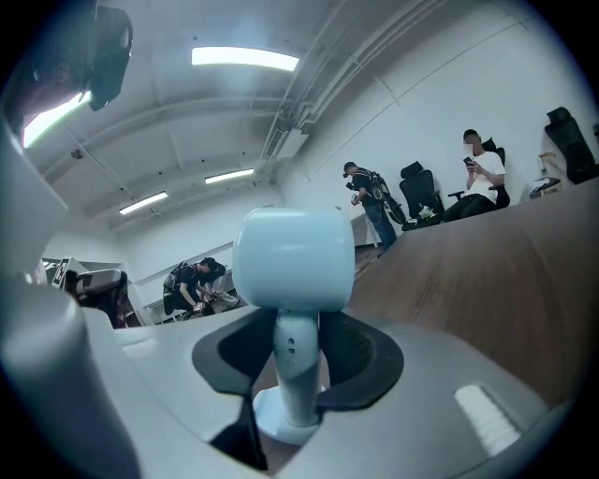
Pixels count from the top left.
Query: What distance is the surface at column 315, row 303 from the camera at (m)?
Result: 0.082m
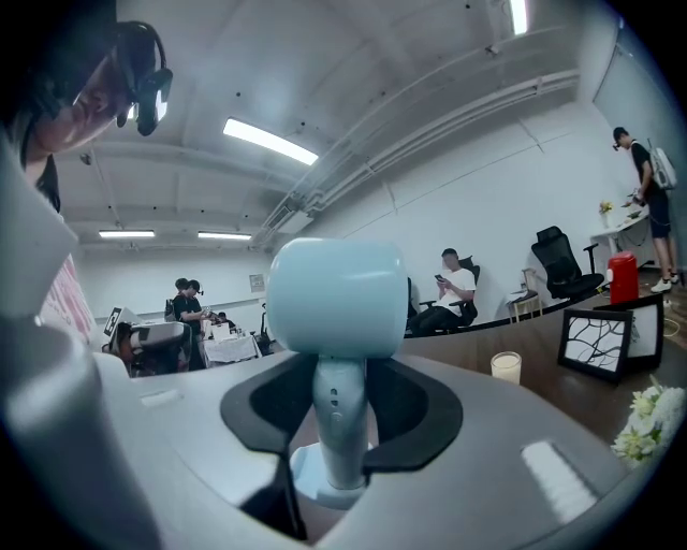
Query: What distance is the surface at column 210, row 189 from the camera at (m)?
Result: 2.450m
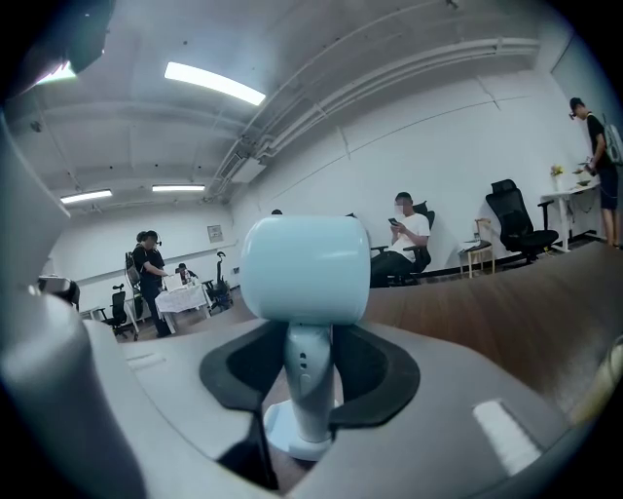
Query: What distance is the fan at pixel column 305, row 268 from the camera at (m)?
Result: 0.078m
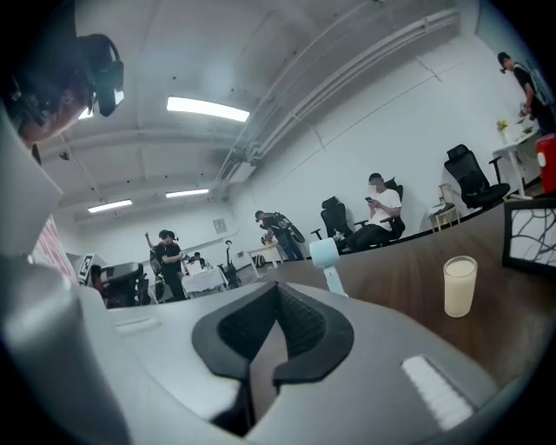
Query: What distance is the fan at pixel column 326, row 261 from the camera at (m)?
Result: 0.250m
